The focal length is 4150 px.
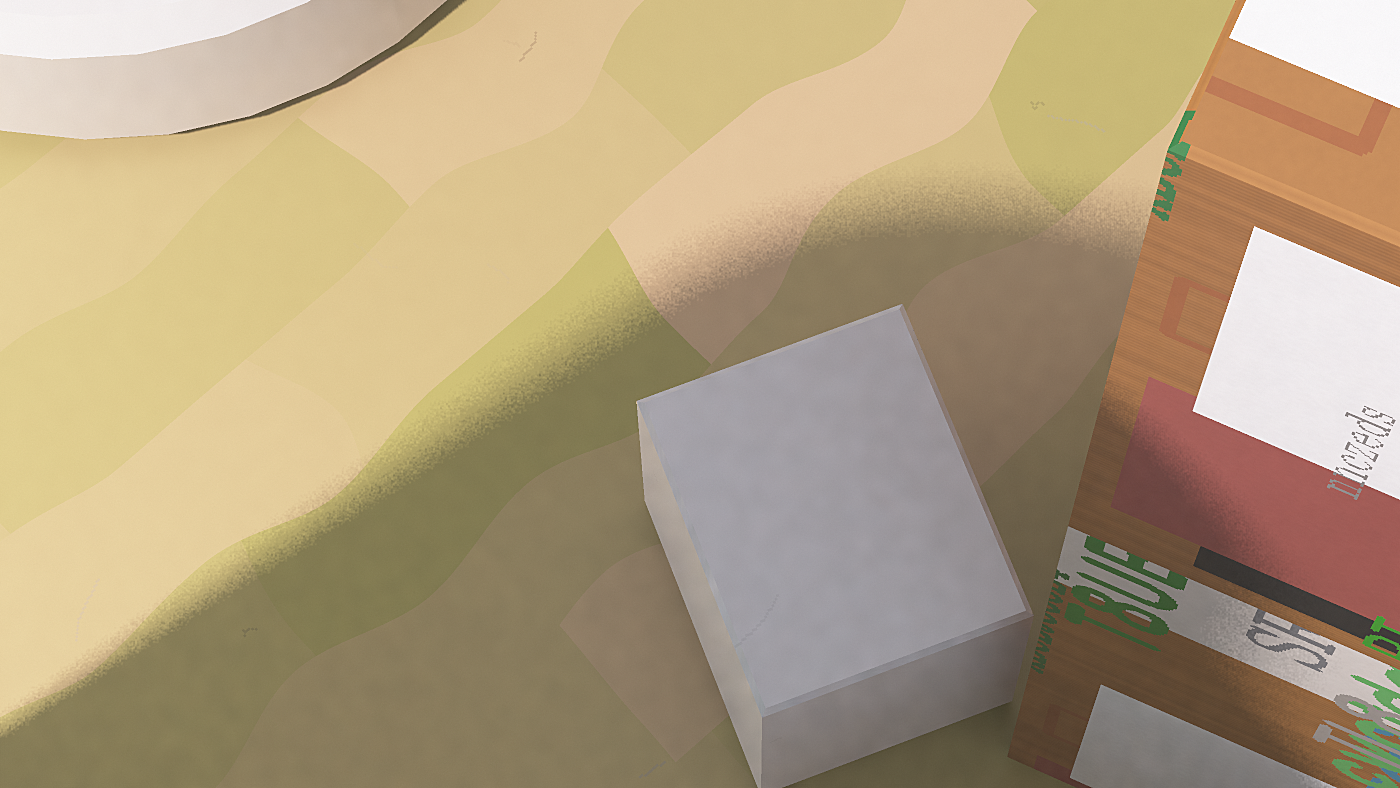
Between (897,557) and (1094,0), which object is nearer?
(897,557)

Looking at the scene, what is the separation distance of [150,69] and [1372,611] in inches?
7.45

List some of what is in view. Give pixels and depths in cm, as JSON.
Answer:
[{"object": "block", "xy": [833, 548], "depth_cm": 48.1}]

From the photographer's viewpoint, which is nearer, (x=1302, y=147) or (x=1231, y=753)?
(x=1302, y=147)

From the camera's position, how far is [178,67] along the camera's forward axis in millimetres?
521

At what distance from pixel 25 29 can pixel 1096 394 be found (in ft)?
0.469

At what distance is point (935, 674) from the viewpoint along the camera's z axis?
0.488 metres

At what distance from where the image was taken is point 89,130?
1.761 ft

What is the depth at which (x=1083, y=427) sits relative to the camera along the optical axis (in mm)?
530

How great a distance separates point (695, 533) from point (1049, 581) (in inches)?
2.43

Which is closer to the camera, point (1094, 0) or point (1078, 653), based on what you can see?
point (1078, 653)

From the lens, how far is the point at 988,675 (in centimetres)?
50.0

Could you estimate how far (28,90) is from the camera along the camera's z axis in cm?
52.5

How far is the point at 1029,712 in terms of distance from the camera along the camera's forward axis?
0.492 m

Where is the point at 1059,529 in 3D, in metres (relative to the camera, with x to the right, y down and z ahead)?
(0.046, 0.017, 0.526)

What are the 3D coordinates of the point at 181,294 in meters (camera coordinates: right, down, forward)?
(-0.067, -0.013, 0.537)

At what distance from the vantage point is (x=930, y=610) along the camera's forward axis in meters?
0.479

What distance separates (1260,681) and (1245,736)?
0.023m
